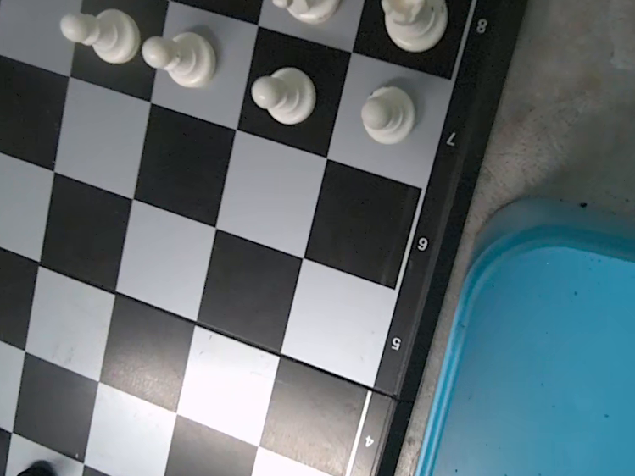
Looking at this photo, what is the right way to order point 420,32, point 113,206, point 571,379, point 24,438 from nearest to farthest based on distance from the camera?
point 420,32 < point 571,379 < point 113,206 < point 24,438

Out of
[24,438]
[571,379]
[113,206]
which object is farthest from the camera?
[24,438]

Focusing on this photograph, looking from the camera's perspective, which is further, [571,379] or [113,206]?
[113,206]

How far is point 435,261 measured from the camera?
0.173 m

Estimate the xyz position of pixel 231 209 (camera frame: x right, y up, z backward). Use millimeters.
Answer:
(-26, 9, -193)

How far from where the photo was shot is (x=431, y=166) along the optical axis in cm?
17.0

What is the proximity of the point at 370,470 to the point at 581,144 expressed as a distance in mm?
121

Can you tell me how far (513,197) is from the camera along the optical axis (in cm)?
17.9

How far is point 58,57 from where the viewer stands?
20.5cm

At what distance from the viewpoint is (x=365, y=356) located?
0.612 feet

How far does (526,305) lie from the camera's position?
180mm

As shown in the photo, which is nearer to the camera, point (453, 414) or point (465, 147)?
point (465, 147)

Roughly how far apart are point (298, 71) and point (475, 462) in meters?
0.135

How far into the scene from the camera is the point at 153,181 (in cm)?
20.1

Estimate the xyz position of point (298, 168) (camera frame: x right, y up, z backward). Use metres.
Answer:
(-0.004, 0.021, -0.184)

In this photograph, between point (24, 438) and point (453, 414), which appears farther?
point (24, 438)

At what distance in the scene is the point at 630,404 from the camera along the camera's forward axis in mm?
174

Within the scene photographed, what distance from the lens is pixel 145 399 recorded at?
0.705ft

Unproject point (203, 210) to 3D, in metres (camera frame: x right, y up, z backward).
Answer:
(-0.036, 0.009, -0.196)

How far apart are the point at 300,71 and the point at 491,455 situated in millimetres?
135

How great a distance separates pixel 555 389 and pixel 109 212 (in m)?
0.161

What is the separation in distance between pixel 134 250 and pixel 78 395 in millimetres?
58
